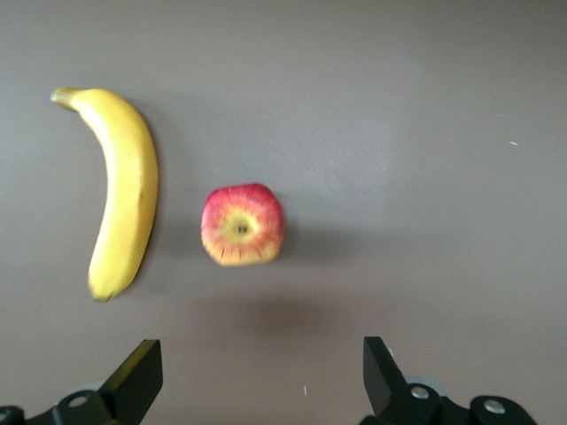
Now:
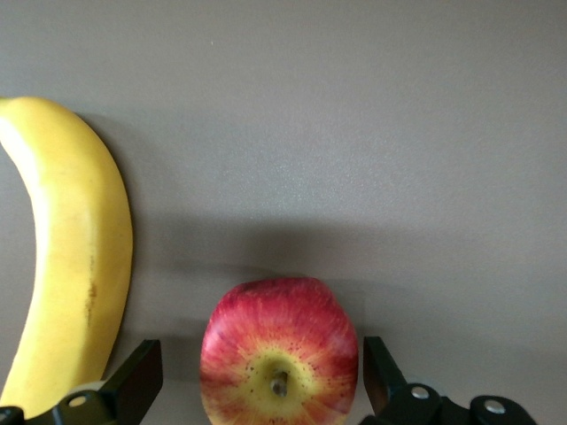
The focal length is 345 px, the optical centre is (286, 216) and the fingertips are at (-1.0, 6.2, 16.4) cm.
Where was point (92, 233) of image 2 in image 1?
[139, 163]
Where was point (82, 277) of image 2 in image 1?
[135, 187]
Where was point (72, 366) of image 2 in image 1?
[131, 237]
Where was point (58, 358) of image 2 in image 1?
[123, 232]
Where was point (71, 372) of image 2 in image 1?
[130, 241]
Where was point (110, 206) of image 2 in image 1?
[147, 149]
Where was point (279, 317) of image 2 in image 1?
[239, 195]
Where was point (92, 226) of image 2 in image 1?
[138, 159]
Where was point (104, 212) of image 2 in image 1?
[144, 152]
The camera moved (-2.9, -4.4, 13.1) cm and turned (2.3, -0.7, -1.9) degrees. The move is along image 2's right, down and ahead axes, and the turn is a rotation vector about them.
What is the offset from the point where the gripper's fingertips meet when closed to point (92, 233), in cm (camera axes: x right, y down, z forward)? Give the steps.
Match in image 1: (139, 163)
Lens distortion: small
Without the rotation = (139, 163) rotated by (-2.3, 0.7, 1.9) degrees = (146, 173)
Parallax in y = 173 - 233 = -60 px
Pixels from centre = 173 - 216 = -43 px
Depth = (focal length × move down - pixels from centre × move ahead) / parallax = (345 × (-4.4) - (-43) × 13.1) / (-60) = (-1518 - (-563.3)) / (-60) = -954.7 / (-60) = 15.9 cm
Right of the camera = (x - centre x) × depth / focal length = (92 - 286) × 15.9 / 345 = -8.9 cm
Down from the camera = (y - centre y) × depth / focal length = (233 - 216) × 15.9 / 345 = 0.8 cm
From the fingertips = (right, down, depth) - fingertips = (-8.9, 0.8, 15.9) - (-1.0, 6.2, 16.4) = (-7.9, -5.4, -0.5) cm
Between the fingers? no
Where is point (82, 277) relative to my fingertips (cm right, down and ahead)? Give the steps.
Match in image 1: (135, 187)
Lens distortion: small
Without the rotation = (135, 187) rotated by (-2.3, 0.7, 1.9) degrees = (141, 196)
Parallax in y = 196 - 277 = -81 px
Pixels from centre = 196 - 216 = -20 px
Depth = (focal length × move down - pixels from centre × move ahead) / parallax = (345 × (-4.4) - (-20) × 13.1) / (-81) = (-1518 - (-262)) / (-81) = -1256 / (-81) = 15.5 cm
Right of the camera = (x - centre x) × depth / focal length = (82 - 286) × 15.5 / 345 = -9.2 cm
Down from the camera = (y - centre y) × depth / focal length = (277 - 216) × 15.5 / 345 = 2.7 cm
From the fingertips = (right, down, depth) - fingertips = (-9.2, 2.7, 15.5) - (-1.0, 6.2, 16.4) = (-8.2, -3.5, -0.9) cm
Between the fingers? no
